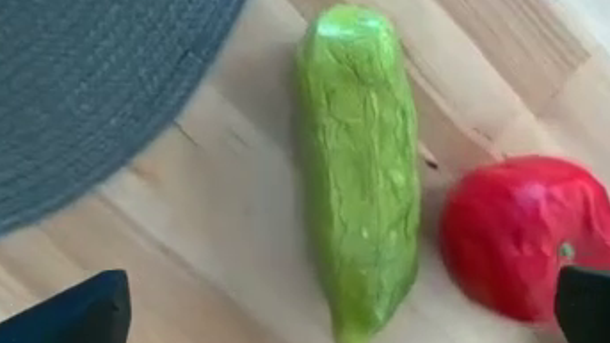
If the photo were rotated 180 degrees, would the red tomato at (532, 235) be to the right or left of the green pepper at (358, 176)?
left

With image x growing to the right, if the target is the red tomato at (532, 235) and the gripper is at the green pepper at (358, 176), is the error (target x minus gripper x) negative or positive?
positive

